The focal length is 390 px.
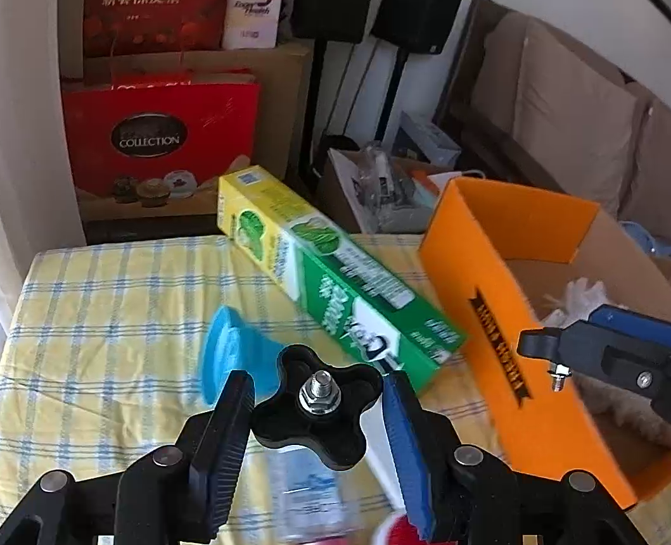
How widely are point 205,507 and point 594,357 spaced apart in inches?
5.16

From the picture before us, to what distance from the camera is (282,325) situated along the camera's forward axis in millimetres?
295

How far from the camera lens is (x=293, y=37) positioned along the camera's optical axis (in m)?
0.677

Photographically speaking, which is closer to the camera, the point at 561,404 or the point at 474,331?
the point at 561,404

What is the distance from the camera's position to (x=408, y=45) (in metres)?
0.799

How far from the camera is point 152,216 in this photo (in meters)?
0.608

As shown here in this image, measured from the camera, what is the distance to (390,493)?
0.670ft

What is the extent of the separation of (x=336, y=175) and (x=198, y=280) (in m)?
0.472

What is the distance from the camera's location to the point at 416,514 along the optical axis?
0.236 ft

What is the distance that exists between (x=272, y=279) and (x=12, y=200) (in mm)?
307

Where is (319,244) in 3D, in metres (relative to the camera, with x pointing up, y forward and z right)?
(0.020, 0.281, -0.012)

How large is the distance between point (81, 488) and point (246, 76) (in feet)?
1.909

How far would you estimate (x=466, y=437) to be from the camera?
25.4 cm

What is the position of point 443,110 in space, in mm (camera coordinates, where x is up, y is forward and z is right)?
(484, 1070, 327)

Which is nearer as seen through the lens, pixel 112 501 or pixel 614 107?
pixel 112 501

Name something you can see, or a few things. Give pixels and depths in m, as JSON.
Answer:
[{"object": "checked-cloth bench", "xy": [117, 312], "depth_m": 0.265}]

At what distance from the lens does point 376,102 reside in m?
1.042

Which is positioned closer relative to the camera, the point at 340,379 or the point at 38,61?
the point at 340,379
